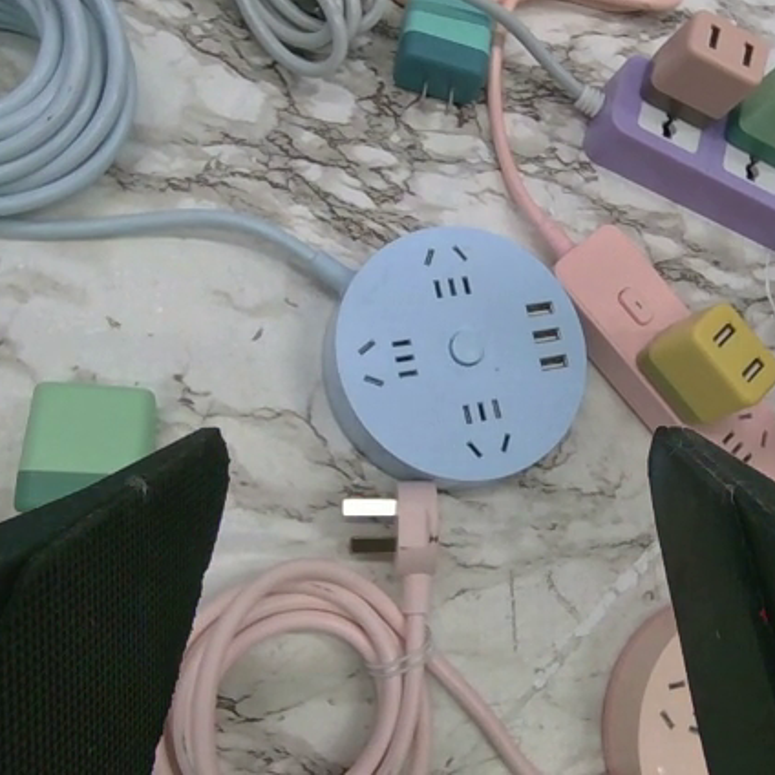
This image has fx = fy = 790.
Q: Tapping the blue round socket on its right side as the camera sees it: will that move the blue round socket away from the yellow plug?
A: Yes.
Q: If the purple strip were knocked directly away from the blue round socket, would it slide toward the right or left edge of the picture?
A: Right.
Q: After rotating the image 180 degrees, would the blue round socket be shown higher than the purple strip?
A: Yes.
